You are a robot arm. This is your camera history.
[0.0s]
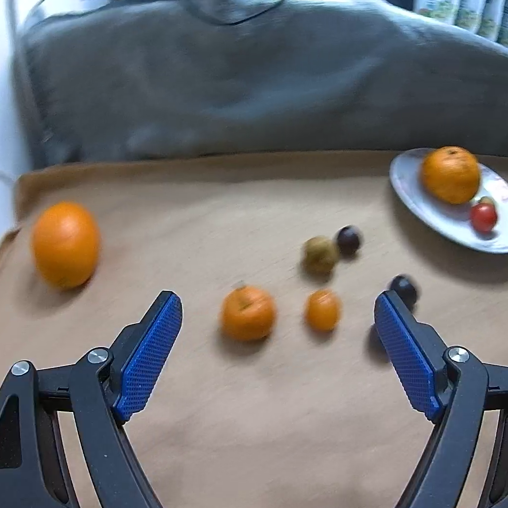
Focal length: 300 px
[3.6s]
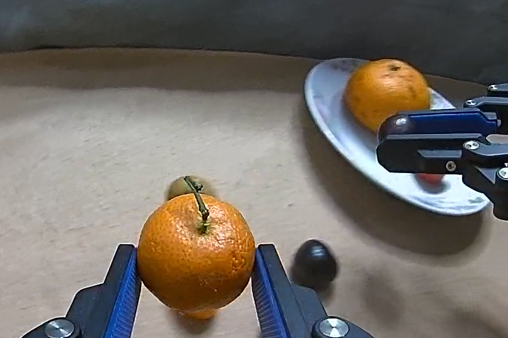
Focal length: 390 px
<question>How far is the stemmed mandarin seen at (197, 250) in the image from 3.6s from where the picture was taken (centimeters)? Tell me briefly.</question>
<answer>Maybe 10.4 centimetres.</answer>
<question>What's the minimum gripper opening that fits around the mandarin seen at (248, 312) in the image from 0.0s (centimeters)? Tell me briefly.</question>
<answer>Best guess: 3.6 centimetres.</answer>
